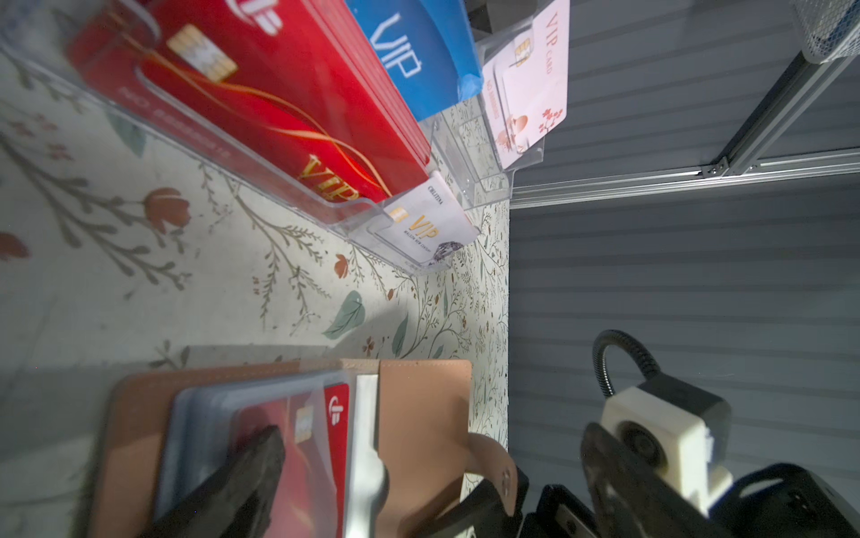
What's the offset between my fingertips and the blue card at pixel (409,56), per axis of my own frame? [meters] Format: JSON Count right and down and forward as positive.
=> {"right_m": -0.006, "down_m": -0.103, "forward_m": 0.068}
